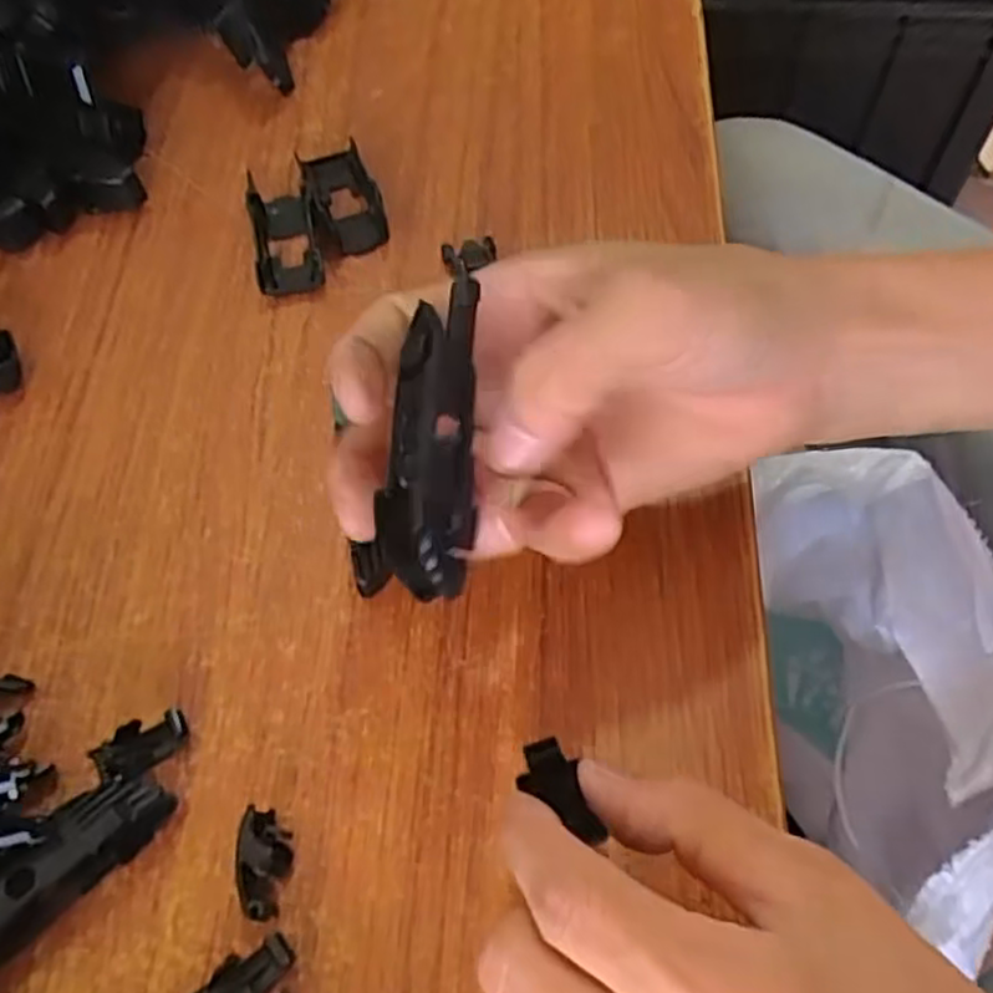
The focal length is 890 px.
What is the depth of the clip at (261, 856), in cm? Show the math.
Opposite edges: (270, 808), (257, 921)
Physical size ≈ 2.9 cm
Apparent size = √((270 - 257)² + (921 - 808)²) = 114 px
Distance from the camera = focal length × physical size / apparent size = 890 × 2.9 / 114 = 22.6 cm
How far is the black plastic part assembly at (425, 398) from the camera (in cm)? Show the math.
Opposite edges: (482, 237), (408, 591)
Physical size ≈ 8.1 cm
Apparent size = √((482 - 408)² + (591 - 237)²) = 362 px
Distance from the camera = focal length × physical size / apparent size = 890 × 8.1 / 362 = 19.9 cm
